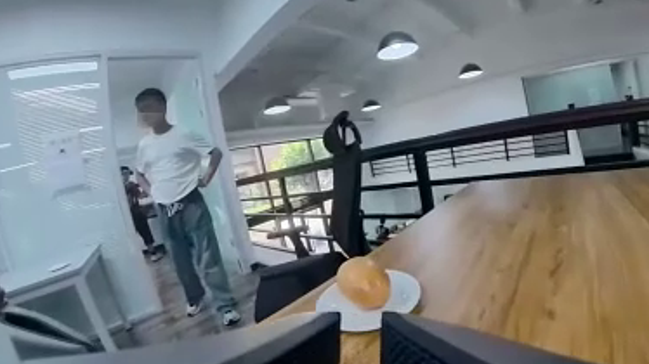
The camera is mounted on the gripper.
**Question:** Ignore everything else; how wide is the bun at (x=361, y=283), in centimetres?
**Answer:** Around 7.9 centimetres

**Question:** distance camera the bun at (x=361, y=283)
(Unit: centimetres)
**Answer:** Around 33.9 centimetres

